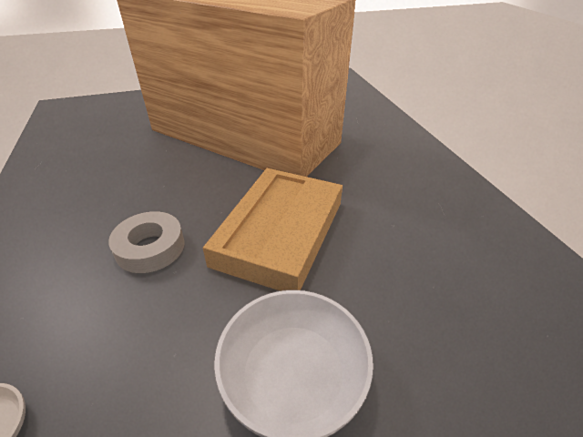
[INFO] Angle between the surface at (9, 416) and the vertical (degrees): 90 deg
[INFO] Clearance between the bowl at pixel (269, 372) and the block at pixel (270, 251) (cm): 1.8 centimeters
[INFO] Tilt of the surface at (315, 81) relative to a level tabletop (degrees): 90 deg
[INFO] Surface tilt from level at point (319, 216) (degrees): 0 deg
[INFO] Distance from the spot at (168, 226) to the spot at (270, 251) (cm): 10.8 centimeters
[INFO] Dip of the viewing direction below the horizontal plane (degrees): 41 deg
